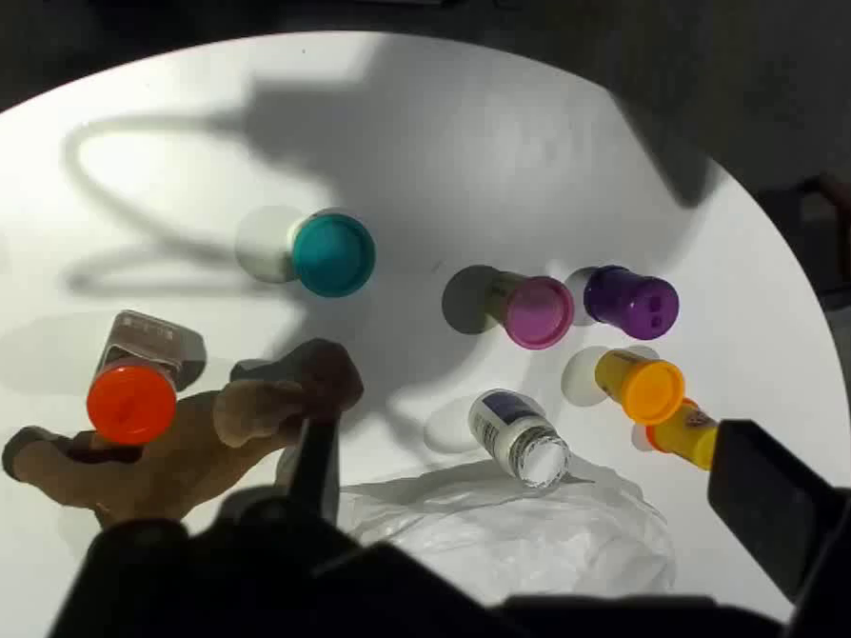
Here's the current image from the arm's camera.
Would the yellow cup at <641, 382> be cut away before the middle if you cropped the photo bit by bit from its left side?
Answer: no
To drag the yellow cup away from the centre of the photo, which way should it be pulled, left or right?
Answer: right
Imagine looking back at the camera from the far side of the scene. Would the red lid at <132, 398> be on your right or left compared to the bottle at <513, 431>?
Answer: right
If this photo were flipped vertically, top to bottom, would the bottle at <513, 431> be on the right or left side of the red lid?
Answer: right
